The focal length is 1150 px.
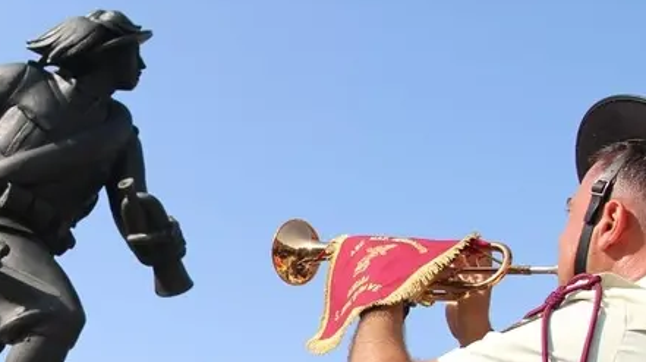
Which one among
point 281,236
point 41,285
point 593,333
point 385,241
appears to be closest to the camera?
point 593,333

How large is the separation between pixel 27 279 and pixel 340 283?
11.4 ft

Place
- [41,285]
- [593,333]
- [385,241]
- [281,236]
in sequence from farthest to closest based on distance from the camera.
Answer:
1. [41,285]
2. [281,236]
3. [385,241]
4. [593,333]

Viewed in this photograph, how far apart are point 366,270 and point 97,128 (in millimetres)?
3866

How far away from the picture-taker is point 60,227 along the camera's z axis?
5.92 meters

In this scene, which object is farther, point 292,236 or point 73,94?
point 73,94

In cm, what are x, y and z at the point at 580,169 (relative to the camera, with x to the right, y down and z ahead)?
(58, -3, 263)

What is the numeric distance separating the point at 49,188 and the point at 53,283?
544 mm

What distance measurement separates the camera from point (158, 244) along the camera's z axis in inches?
234

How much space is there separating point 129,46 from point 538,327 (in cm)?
447

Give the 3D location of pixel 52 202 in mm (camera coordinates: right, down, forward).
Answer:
(-1391, 113, 5841)

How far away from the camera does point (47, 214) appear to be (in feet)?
19.0

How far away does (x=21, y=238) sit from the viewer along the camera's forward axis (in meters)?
5.74

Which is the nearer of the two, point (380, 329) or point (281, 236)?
point (380, 329)

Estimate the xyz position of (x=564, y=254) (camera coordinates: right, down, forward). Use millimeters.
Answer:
(473, 144, 2273)

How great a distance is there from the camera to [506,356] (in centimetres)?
199

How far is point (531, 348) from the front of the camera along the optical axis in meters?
1.99

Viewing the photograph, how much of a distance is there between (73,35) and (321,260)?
3.28m

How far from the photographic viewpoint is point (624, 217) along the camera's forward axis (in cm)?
219

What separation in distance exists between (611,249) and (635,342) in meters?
0.26

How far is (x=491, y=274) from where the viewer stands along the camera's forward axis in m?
2.59

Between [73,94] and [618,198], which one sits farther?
[73,94]

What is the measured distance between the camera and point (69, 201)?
5915mm
